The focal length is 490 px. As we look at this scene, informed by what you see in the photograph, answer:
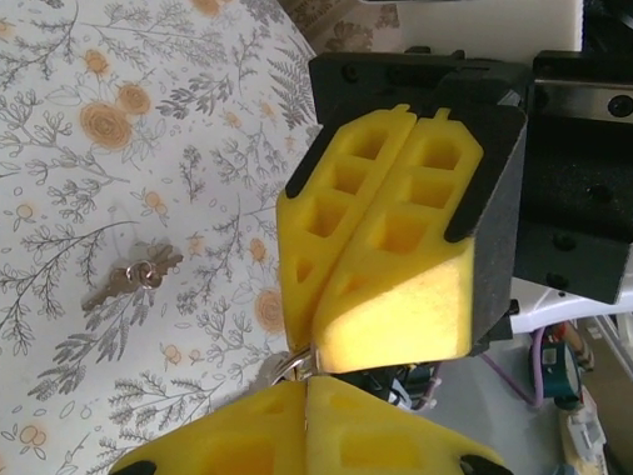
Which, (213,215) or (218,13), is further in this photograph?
(218,13)

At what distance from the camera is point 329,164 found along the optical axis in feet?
0.409

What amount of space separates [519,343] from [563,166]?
0.691 m

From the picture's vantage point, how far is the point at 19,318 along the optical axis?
27.5cm

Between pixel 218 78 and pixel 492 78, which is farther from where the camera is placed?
pixel 218 78

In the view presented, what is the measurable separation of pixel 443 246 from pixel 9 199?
11.38 inches

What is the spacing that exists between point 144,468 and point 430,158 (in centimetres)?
9.0

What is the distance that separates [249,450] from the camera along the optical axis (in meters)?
0.073

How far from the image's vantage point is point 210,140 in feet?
1.438

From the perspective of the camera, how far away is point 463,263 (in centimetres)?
9.9

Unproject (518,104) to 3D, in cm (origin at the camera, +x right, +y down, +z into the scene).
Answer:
(5.0, -3.3, 12.1)

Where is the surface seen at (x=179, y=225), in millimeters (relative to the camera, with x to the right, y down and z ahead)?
(-108, -10, 381)

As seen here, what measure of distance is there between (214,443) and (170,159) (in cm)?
35.4

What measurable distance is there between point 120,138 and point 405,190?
1.024 feet

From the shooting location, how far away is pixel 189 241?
383 millimetres

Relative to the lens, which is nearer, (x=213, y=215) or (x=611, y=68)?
(x=611, y=68)

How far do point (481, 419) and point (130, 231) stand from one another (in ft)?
1.643

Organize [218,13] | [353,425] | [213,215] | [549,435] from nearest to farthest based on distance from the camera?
1. [353,425]
2. [213,215]
3. [218,13]
4. [549,435]

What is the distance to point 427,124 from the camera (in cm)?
12.1

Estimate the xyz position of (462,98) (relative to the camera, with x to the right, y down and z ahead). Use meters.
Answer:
(0.036, -0.035, 0.122)

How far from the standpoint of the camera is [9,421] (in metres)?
0.255

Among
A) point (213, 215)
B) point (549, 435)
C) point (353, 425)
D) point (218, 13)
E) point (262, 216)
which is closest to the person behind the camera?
point (353, 425)

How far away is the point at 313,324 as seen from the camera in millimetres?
102
